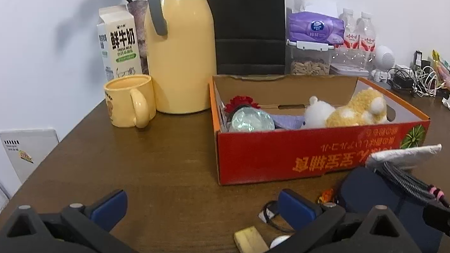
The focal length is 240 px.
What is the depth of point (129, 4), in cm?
49.3
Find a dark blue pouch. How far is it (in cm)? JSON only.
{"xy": [370, 197], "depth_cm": 18.8}
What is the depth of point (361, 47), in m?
0.544
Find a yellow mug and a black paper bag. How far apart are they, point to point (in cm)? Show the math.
Yellow mug: pixel (129, 102), depth ≈ 40.1 cm
Black paper bag: pixel (246, 16), depth ≈ 49.8 cm
Offset in the image plane ≈ 31.7 cm
Depth offset = 49.8 − 40.1 = 9.7 cm
Total distance = √(offset in the image plane² + depth offset²) = √(31.7² + 9.7²) = 33.2 cm
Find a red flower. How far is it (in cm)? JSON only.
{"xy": [242, 101], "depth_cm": 40.9}
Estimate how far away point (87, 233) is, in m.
0.070
